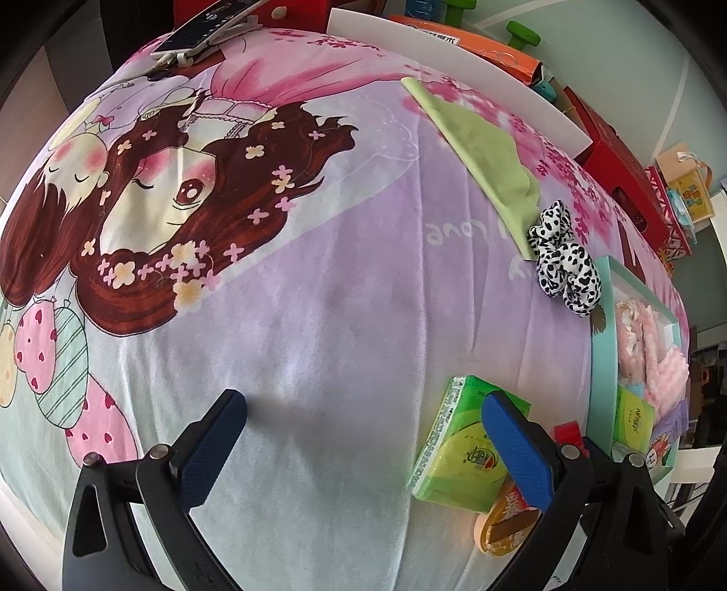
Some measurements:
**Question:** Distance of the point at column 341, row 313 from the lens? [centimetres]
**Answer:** 13.4 centimeters

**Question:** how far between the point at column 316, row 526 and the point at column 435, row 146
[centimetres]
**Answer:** 25.7 centimeters

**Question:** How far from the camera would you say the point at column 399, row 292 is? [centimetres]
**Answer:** 14.4 centimeters

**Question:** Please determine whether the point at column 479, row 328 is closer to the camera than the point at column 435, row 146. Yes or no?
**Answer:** yes

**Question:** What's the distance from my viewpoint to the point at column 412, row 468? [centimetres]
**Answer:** 12.4 centimeters

